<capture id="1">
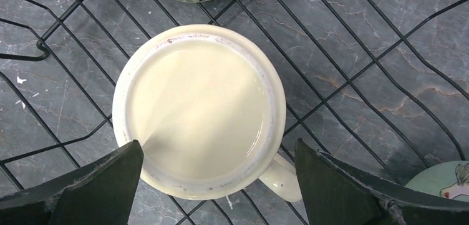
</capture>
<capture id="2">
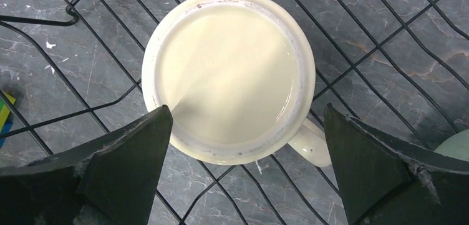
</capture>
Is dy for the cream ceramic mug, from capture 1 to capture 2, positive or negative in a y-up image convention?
positive
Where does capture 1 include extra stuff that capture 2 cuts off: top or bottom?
top
